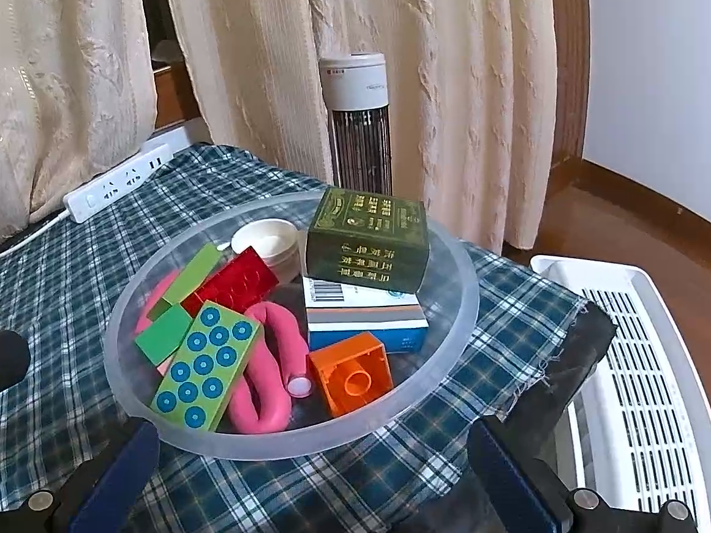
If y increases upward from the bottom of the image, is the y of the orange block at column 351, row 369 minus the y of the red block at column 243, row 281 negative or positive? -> negative
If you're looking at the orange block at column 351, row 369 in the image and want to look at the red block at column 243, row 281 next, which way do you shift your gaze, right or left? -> left
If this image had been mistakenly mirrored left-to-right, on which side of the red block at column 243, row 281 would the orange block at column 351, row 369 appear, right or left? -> left
